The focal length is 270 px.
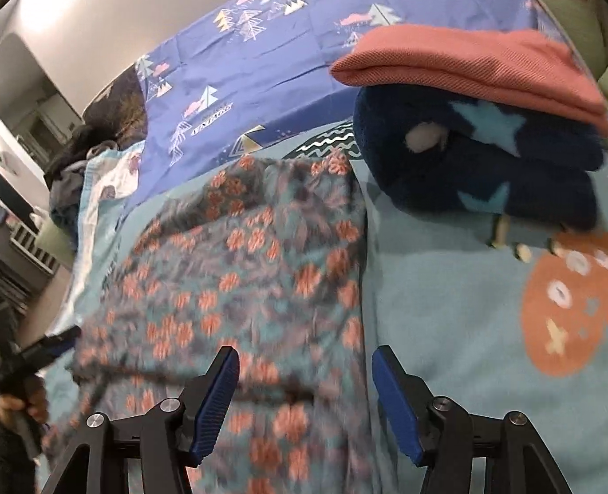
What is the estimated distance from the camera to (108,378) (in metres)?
0.202

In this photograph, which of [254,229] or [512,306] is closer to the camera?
[512,306]

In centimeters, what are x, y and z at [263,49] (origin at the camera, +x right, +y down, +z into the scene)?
(-12.0, -60.2, 66.5)

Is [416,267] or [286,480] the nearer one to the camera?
[286,480]

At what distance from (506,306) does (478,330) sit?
0.023m

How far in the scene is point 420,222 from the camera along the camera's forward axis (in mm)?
174

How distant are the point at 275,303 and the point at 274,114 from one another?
48.7cm

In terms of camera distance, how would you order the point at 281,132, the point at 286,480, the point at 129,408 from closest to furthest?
the point at 286,480
the point at 129,408
the point at 281,132

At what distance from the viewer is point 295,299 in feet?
0.560

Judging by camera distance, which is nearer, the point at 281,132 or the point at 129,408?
the point at 129,408

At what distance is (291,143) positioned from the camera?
1.163 feet

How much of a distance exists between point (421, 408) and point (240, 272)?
0.174 meters

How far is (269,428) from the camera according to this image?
0.120 metres

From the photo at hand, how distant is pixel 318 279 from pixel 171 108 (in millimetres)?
1004

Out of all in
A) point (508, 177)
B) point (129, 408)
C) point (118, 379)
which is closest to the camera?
point (508, 177)

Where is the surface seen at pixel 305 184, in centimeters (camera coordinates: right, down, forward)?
(0.2, -5.4, 23.2)

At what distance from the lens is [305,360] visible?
0.463 ft

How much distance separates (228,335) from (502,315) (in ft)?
0.558

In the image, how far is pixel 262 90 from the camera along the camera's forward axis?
602mm

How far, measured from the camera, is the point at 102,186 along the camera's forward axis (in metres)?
0.860

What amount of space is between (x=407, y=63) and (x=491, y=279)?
13.2cm

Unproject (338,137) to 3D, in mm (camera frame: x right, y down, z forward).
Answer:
(39, -128, 302)

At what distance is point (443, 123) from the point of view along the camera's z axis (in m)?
0.145
